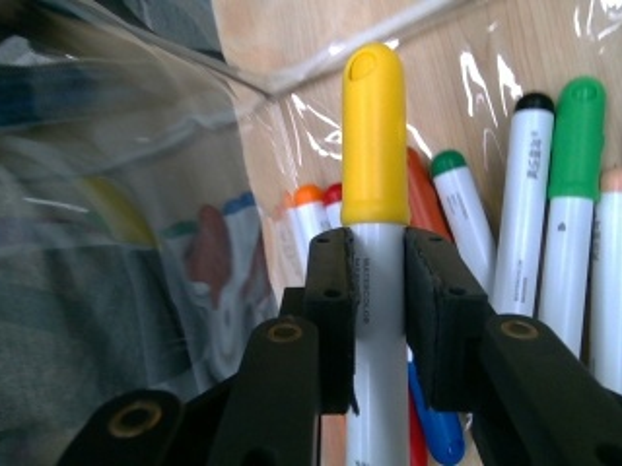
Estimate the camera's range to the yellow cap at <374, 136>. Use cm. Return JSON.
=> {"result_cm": 11.9}
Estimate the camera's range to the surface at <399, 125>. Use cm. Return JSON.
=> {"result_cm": 12.3}
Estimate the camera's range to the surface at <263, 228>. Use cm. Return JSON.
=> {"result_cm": 22.1}
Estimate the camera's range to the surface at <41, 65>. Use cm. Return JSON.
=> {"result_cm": 29.5}
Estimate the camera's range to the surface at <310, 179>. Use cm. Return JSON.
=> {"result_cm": 20.8}
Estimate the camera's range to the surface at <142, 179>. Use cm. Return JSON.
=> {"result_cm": 28.0}
